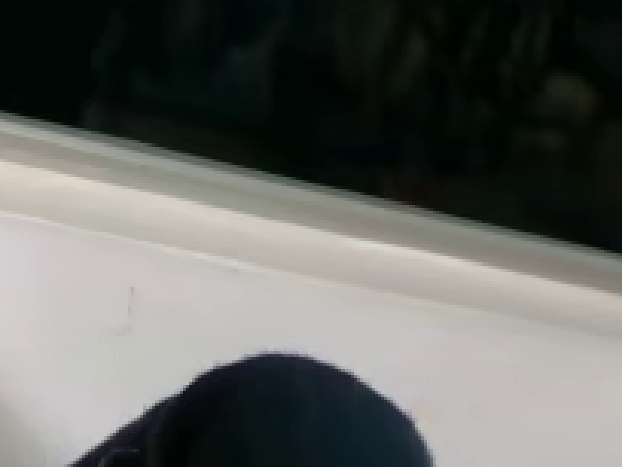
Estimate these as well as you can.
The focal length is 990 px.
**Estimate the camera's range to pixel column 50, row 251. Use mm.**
Roughly 486 mm.

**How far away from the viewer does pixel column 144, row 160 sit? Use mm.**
Roughly 504 mm.

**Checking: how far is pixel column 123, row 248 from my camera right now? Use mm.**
Roughly 493 mm.

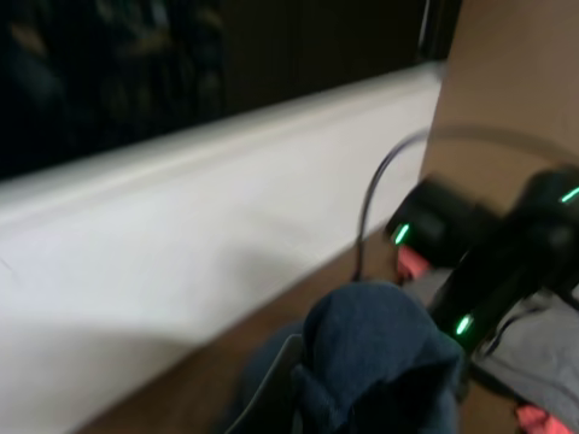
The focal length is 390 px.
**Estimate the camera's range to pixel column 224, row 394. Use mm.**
Roughly 647 mm.

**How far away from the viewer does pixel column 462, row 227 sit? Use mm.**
Roughly 304 mm.

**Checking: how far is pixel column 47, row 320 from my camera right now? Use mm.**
Roughly 488 mm.

